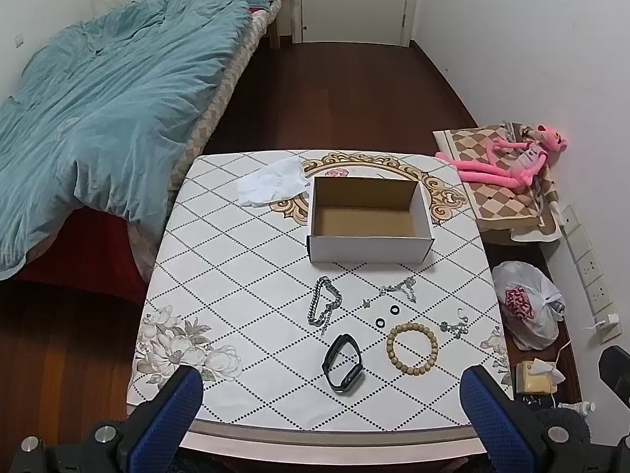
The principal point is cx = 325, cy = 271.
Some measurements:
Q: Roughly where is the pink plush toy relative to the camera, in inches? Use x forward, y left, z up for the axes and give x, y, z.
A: (30.8, -23.2, 11.8)
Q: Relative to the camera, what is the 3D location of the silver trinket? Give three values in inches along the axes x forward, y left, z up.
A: (17.3, -7.4, -3.0)
